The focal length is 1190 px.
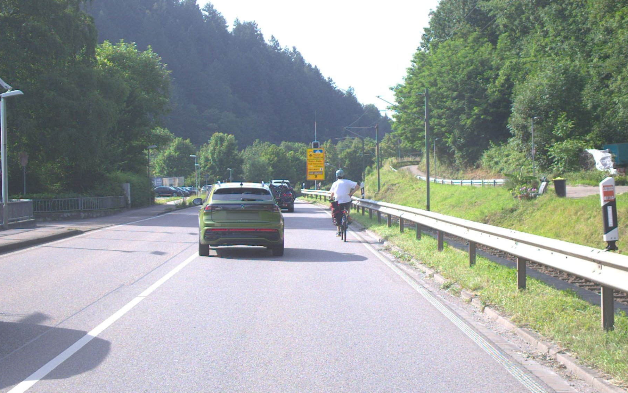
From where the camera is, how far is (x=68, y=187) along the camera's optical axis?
5594 cm

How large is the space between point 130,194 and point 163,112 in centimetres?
1733

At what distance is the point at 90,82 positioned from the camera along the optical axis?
168 ft

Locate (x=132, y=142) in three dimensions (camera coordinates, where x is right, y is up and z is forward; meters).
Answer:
(-10.02, 2.97, 65.64)

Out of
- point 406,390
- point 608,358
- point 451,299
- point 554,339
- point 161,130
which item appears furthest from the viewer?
point 161,130

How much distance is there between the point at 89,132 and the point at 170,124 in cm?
2298

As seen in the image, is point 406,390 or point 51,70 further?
point 51,70

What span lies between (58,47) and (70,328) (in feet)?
130

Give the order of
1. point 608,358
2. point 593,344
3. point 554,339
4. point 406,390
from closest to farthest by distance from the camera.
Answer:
point 406,390, point 608,358, point 593,344, point 554,339

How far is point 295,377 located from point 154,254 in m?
15.5

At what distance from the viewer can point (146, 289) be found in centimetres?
1665

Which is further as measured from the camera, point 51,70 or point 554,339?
point 51,70

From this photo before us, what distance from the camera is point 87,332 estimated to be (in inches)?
472

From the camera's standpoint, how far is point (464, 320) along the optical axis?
1310 cm

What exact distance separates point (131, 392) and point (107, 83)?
44705 mm

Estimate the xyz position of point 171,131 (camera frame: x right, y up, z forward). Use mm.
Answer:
(-8610, 3889, 72140)

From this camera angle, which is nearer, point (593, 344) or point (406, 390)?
point (406, 390)

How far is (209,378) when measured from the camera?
9.22 m

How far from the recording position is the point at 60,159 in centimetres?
5074

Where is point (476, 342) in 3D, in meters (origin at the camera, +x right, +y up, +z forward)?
(1.55, -1.38, 11.35)

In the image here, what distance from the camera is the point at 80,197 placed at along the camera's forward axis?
50.4 m

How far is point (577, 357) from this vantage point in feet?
32.6

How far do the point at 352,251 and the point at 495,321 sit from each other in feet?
41.3
